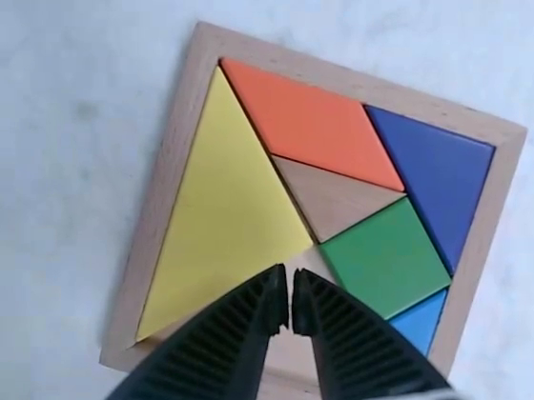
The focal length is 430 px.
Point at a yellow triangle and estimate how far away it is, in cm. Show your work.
Location: (236, 225)
Edge pixels: (176, 203), (312, 243)
Size in the image = sqrt((312 - 176)**2 + (243 - 203)**2) = 142 px
Actual size ~ 5.0 cm
Depth = focal length * actual size / size in the image = 430 * 5.0 / 142 = 15.1 cm
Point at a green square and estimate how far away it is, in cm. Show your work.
Location: (384, 260)
Edge pixels: (362, 221), (409, 307)
Size in the image = sqrt((409 - 362)**2 + (307 - 221)**2) = 98 px
Actual size ~ 3.6 cm
Depth = focal length * actual size / size in the image = 430 * 3.6 / 98 = 15.8 cm
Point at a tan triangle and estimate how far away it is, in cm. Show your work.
Location: (334, 201)
Edge pixels: (319, 241), (339, 174)
Size in the image = sqrt((339 - 319)**2 + (241 - 174)**2) = 70 px
Actual size ~ 2.5 cm
Depth = focal length * actual size / size in the image = 430 * 2.5 / 70 = 15.4 cm
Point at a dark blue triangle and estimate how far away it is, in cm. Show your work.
Location: (441, 165)
Edge pixels: (407, 191), (493, 149)
Size in the image = sqrt((493 - 407)**2 + (191 - 149)**2) = 96 px
Actual size ~ 3.5 cm
Depth = focal length * actual size / size in the image = 430 * 3.5 / 96 = 15.7 cm
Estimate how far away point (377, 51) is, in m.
0.158
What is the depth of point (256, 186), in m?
0.154
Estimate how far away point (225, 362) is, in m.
0.093
